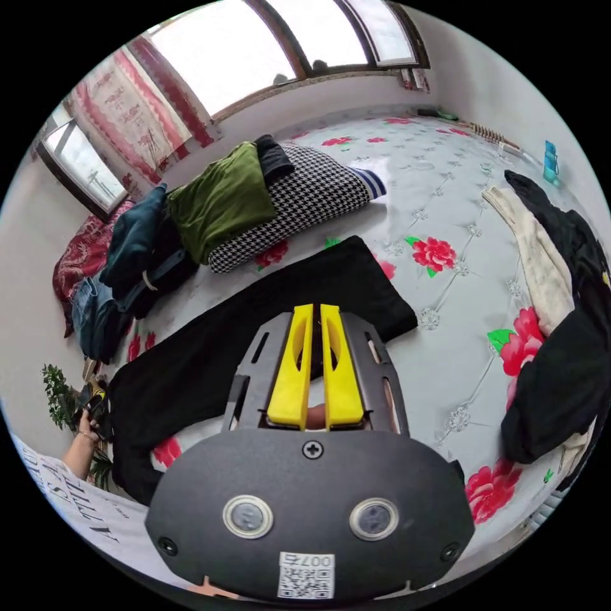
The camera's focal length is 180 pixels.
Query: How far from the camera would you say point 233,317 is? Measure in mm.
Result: 367 mm
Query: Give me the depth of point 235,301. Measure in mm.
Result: 383 mm
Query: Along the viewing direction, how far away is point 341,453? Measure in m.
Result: 0.043 m
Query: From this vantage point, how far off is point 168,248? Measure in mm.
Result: 444 mm
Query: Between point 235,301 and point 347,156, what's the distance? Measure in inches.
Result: 28.8 in
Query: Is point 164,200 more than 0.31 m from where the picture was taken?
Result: yes
